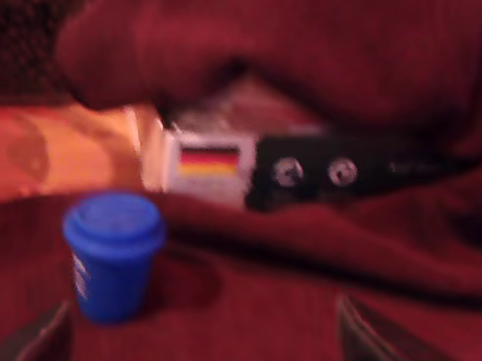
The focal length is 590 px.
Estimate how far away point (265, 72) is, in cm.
21.6
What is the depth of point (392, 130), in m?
0.25
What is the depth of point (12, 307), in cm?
21.7
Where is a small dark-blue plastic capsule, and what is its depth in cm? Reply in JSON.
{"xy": [110, 256], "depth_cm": 19.5}
